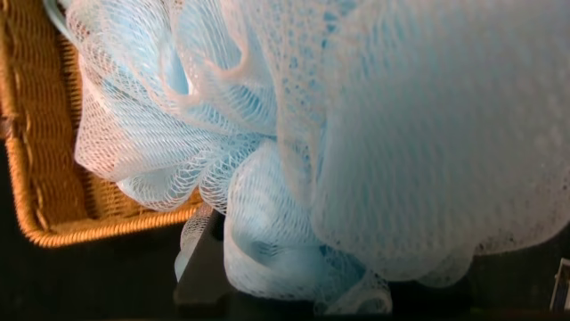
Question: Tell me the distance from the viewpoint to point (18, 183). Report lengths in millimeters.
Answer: 217 millimeters

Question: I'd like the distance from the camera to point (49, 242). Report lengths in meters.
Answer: 0.212 meters

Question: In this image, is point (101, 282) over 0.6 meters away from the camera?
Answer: no

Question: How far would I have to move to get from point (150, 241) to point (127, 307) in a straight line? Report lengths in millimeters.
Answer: 64 millimeters

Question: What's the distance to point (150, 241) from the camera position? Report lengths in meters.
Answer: 0.279 meters

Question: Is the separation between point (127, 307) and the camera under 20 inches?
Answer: yes

